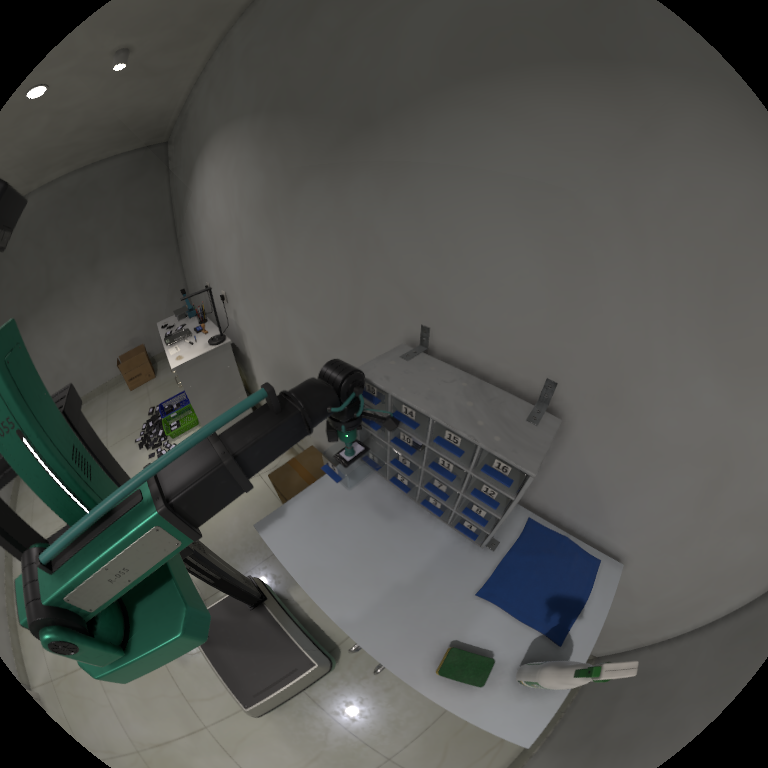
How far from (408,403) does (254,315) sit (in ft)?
3.972

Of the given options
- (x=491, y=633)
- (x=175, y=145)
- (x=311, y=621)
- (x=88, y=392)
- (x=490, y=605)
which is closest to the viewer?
(x=491, y=633)

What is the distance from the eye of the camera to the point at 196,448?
0.331 m

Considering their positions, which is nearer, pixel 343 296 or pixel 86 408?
pixel 343 296

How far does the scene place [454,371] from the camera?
58.1cm

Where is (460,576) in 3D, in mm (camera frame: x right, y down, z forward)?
(164, 412, 496)

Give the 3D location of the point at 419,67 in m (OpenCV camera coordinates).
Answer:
(0.069, -0.615, 0.299)

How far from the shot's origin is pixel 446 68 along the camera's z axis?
0.903ft

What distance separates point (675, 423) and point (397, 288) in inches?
25.41

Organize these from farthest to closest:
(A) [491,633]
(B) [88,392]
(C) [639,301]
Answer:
(B) [88,392]
(A) [491,633]
(C) [639,301]

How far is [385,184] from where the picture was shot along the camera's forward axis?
51.2cm

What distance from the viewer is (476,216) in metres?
0.424

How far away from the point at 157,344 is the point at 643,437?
165.53 inches

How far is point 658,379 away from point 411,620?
0.625 m

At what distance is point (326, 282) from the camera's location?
2.669ft

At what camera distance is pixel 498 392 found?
52.4 centimetres

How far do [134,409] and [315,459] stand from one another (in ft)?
7.705

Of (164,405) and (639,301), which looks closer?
(639,301)

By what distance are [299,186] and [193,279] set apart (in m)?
2.469

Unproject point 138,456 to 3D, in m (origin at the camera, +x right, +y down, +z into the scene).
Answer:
(-2.050, 0.605, 1.692)

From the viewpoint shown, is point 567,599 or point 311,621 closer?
point 567,599

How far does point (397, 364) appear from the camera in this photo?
1.970 feet

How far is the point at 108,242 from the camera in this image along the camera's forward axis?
178.9cm
